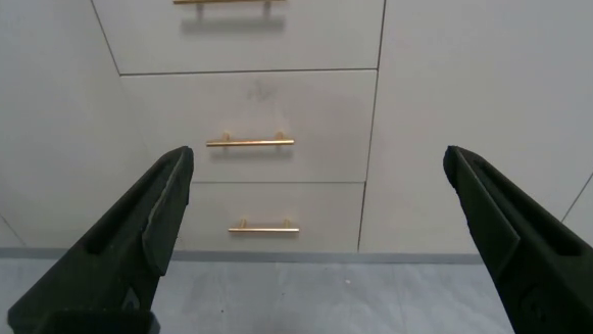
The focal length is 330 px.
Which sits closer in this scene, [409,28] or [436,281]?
[409,28]

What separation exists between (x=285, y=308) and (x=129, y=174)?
1.459 ft

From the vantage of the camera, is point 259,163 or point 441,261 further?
point 441,261

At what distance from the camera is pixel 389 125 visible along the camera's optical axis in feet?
1.778

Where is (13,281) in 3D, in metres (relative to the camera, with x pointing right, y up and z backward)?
(-0.737, -0.298, -0.867)

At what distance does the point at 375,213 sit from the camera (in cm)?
66.5

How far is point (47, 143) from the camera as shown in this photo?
2.008 ft

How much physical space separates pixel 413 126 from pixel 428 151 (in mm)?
60

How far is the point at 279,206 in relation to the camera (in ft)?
2.186

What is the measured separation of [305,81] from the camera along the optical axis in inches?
19.83

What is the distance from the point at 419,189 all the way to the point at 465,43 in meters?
0.268

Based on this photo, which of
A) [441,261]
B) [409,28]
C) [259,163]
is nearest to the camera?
[409,28]

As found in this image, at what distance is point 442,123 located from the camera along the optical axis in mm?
535

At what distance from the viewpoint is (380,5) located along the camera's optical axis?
43.5 centimetres

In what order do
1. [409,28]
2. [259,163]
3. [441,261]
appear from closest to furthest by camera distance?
[409,28]
[259,163]
[441,261]

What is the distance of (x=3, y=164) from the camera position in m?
0.655

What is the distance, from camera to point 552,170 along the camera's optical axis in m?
0.586

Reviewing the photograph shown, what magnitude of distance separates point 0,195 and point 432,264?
0.997 metres

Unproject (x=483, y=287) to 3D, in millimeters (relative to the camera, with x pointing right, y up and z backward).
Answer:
(437, -283, -782)

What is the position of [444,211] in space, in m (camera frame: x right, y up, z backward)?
(0.289, -0.088, -0.654)

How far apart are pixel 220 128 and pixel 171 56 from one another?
5.27 inches

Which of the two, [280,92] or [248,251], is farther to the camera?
[248,251]

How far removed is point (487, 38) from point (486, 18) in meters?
0.027
